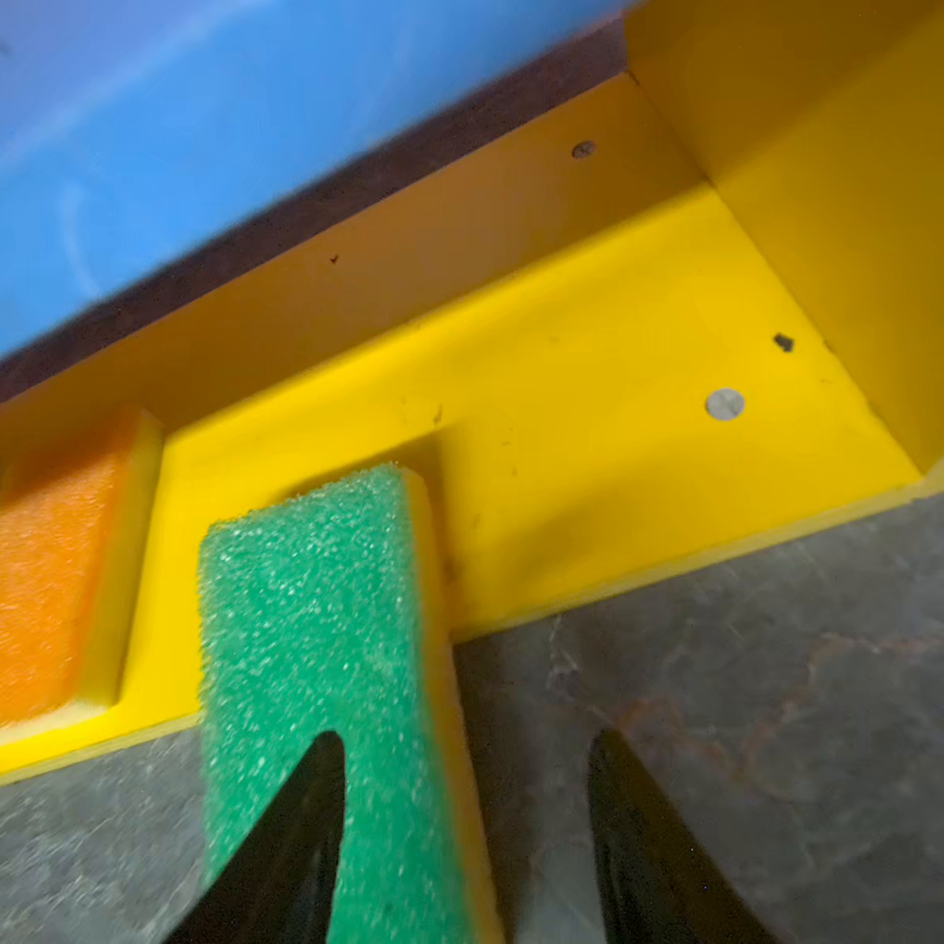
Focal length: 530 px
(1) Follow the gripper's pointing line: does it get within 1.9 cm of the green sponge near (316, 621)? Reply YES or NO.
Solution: NO
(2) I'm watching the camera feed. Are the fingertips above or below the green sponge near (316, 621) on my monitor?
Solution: below
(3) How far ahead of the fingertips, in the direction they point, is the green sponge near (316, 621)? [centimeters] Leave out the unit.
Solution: 4.8
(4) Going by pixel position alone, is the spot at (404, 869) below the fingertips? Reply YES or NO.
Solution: YES
